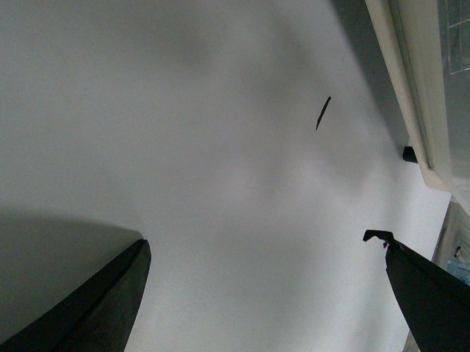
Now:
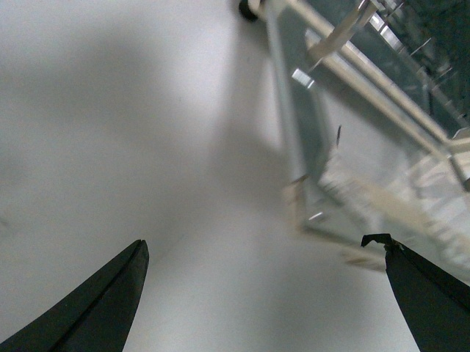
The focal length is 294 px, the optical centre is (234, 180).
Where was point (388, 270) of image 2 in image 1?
on the gripper
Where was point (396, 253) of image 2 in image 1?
on the gripper
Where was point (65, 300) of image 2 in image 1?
on the gripper
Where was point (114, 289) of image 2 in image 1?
on the gripper
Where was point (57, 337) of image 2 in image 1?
on the gripper
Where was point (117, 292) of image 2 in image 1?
on the gripper
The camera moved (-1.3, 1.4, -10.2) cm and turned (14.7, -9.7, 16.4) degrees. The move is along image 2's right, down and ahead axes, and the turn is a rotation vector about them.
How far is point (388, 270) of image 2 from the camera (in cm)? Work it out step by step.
Match in image 1: it moves with the camera, so can't triangulate
Estimated depth ≈ 9.9 cm
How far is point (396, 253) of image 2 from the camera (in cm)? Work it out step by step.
Match in image 1: it moves with the camera, so can't triangulate
Estimated depth ≈ 9.4 cm
